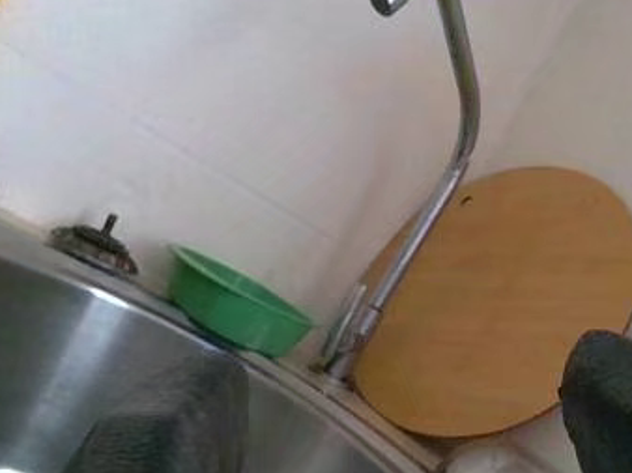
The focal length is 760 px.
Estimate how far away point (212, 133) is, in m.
0.670
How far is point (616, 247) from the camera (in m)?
0.634
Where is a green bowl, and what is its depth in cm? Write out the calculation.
Location: (219, 298)
Endpoints: (172, 272), (296, 341)
Size in pixels = √((296 − 172)² + (341 − 272)²) = 142 px
Physical size ≈ 12.0 cm
Distance = focal length × physical size / size in pixels = 760 × 12.0 / 142 = 64.2 cm
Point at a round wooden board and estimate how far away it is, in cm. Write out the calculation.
Location: (531, 262)
Endpoints: (432, 435), (592, 177)
Size in pixels = √((592 − 432)² + (435 − 177)²) = 304 px
Physical size ≈ 28.1 cm
Distance = focal length × physical size / size in pixels = 760 × 28.1 / 304 = 70.2 cm
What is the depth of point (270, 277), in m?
0.749
